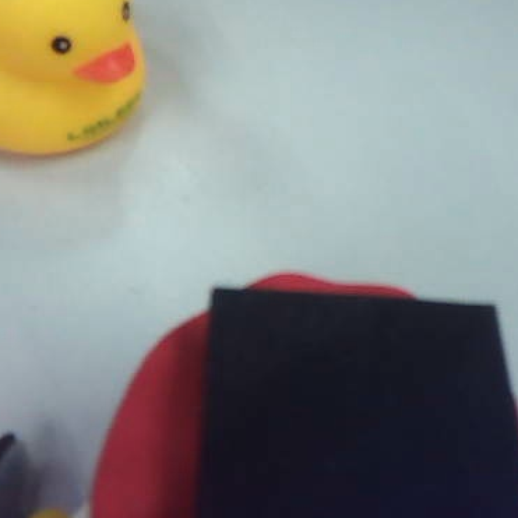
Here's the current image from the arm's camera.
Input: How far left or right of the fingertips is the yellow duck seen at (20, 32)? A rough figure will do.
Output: 4 centimeters left
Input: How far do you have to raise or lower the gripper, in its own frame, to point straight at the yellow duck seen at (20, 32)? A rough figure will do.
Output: 5 centimeters up
